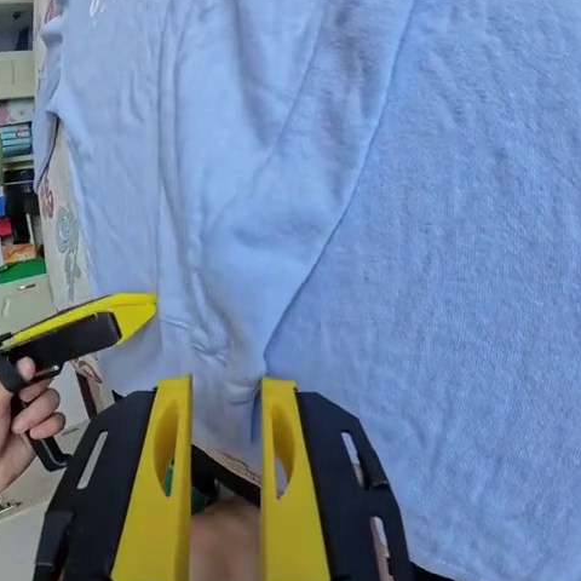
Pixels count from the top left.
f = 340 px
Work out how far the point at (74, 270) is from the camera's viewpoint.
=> Its depth is about 641mm.
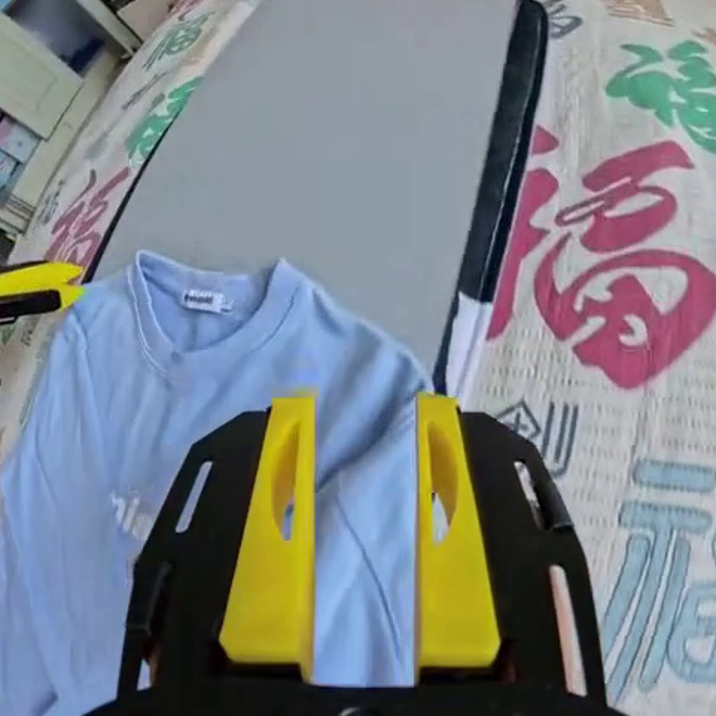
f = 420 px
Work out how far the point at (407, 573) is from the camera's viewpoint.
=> Its depth is about 269mm.
